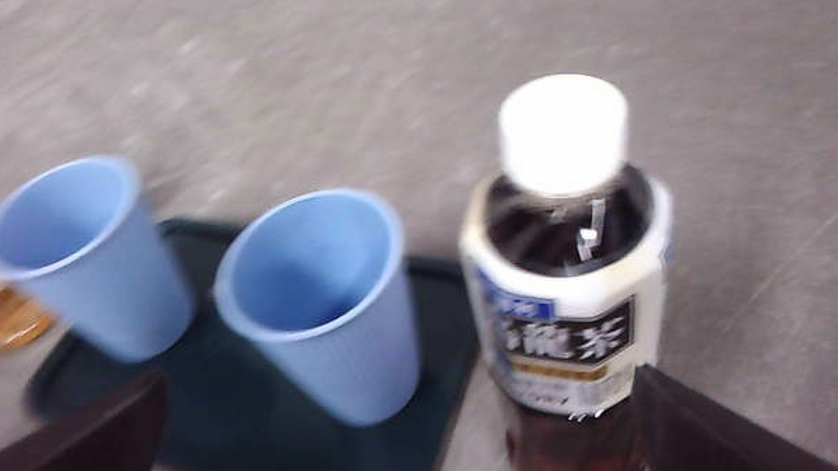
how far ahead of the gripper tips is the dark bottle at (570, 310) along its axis 2.2 inches
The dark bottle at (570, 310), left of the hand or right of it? right
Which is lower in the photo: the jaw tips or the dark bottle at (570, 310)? the jaw tips
